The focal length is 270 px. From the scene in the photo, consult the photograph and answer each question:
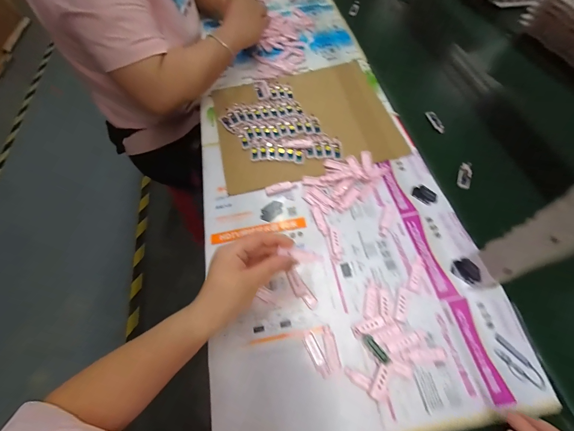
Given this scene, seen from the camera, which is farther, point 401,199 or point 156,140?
point 156,140

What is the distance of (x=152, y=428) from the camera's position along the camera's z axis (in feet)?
2.692

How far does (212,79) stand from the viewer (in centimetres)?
55.0

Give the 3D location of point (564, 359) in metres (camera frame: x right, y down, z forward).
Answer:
(0.559, 0.289, 0.542)

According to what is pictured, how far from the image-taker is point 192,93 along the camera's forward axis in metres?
0.536

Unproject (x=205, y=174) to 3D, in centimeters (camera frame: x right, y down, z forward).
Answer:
(-15.2, -7.6, 50.0)

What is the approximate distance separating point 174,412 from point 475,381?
0.883 meters

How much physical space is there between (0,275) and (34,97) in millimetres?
1409

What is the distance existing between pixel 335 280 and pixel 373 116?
35.4 centimetres

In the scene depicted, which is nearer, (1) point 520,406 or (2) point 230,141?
(1) point 520,406

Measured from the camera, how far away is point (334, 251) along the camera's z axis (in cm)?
41.0

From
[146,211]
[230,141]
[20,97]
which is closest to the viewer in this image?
[230,141]

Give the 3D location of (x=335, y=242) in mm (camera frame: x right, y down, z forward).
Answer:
(75, 42, 414)

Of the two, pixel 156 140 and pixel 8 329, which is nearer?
pixel 156 140

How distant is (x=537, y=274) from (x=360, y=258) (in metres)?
0.543

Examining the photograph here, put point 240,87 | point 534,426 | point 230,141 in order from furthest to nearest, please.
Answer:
point 240,87
point 230,141
point 534,426

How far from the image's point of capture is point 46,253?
1.247 m

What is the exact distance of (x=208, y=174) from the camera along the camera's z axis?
1.633 feet

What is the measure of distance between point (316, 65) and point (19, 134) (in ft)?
6.579

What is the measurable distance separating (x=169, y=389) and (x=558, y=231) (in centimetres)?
104.1

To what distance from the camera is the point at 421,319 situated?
36.1cm

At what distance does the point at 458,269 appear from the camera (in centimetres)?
38.1

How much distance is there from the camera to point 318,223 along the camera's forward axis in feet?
1.417
